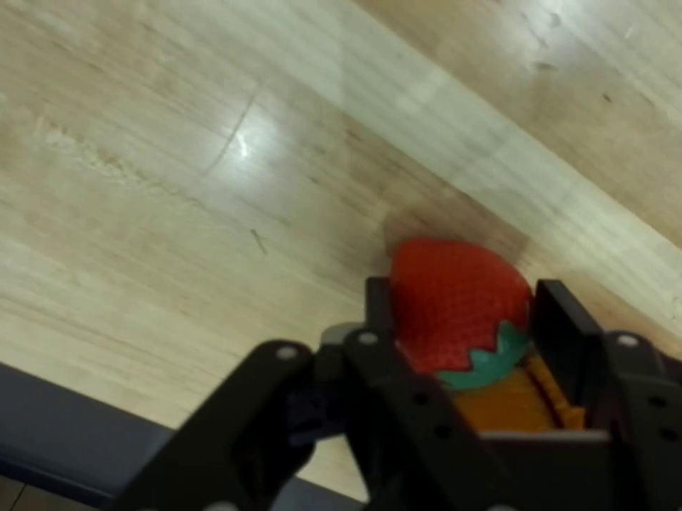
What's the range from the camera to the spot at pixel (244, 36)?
Roughly 14.5 cm
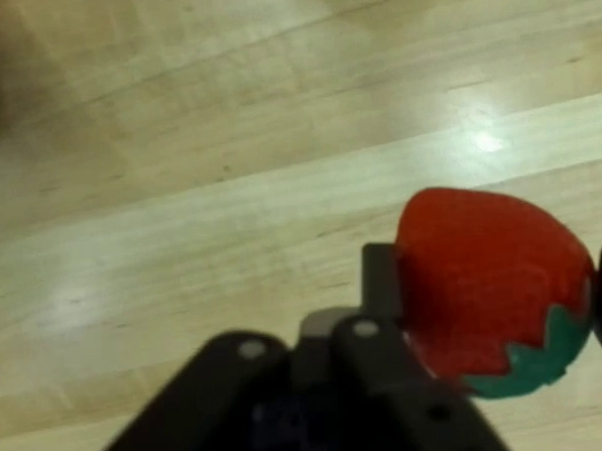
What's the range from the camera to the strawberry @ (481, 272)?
Roughly 14.4 cm
